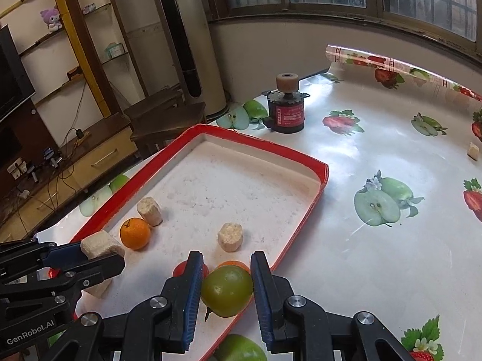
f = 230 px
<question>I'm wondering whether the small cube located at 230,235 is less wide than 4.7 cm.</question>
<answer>yes</answer>
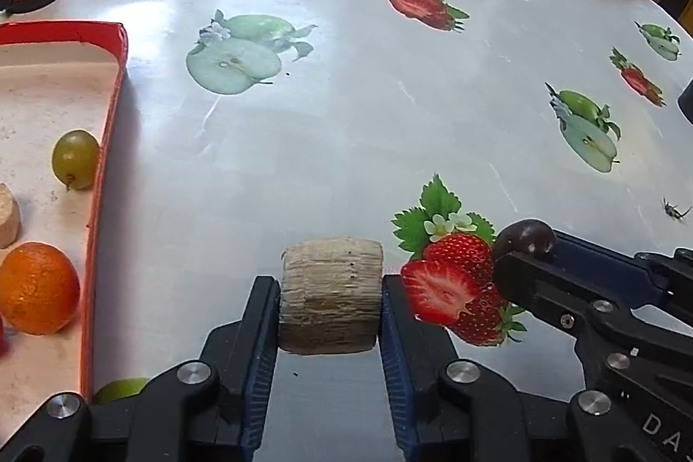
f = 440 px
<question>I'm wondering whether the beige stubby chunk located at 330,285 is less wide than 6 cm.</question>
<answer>yes</answer>
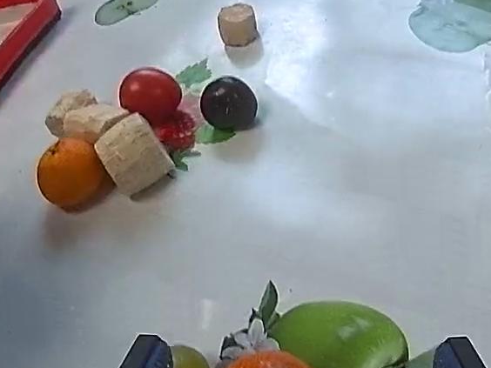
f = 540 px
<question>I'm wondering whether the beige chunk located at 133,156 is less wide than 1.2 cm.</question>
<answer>no</answer>
